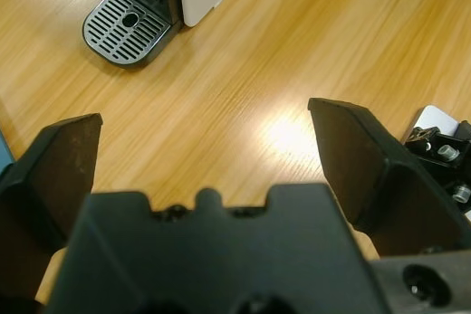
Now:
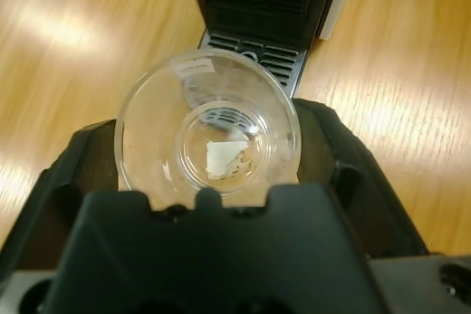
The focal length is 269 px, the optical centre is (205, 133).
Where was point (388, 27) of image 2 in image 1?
[231, 36]
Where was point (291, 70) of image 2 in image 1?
[156, 34]
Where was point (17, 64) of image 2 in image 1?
out of view
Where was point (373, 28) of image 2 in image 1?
[223, 33]
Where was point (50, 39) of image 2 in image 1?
out of view
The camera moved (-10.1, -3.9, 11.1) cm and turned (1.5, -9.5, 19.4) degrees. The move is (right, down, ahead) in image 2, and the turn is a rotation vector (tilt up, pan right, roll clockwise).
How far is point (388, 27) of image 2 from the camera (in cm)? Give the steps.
In image 1: (231, 36)
Lens distortion: small
Corrected for the turn = (231, 36) rotated by (-1.5, 9.5, -19.4) degrees = (242, 31)
Shift in x = 242 - 388 = -146 px
Pixels from centre = 242 - 205 = 37 px
Depth = (focal length · move right - pixels from centre · move ahead) / shift = (269 · (-10.1) - 37 · 11.1) / (-146) = (-2716.9 - 410.7) / (-146) = -3127.6 / (-146) = 21.4 cm
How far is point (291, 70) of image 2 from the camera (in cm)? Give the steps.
In image 1: (156, 34)
Lens distortion: small
Corrected for the turn = (156, 34) rotated by (-1.5, 9.5, -19.4) degrees = (173, 58)
Shift in x = 173 - 291 = -118 px
Pixels from centre = 173 - 205 = -32 px
Depth = (focal length · move right - pixels from centre · move ahead) / shift = (269 · (-10.1) - (-32) · 11.1) / (-118) = (-2716.9 - (-355.2)) / (-118) = -2361.7 / (-118) = 20.0 cm
